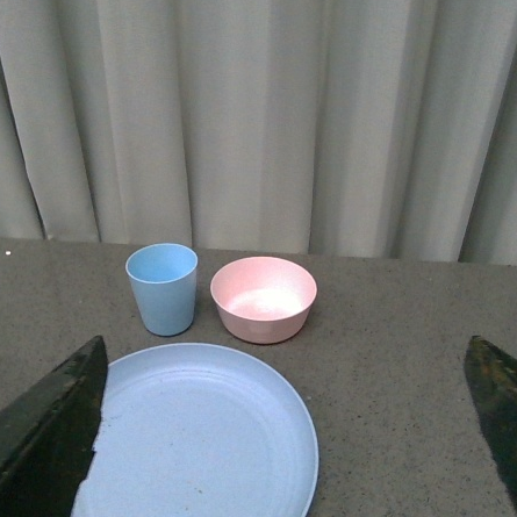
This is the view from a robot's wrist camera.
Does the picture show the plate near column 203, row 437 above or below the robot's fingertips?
Below.
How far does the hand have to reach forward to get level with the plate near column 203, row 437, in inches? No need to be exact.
Roughly 7 in.
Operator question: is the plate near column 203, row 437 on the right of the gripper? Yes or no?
No.
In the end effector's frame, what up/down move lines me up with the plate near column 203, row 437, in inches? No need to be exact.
Down: 11 in.
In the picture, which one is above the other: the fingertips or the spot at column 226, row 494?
The fingertips.
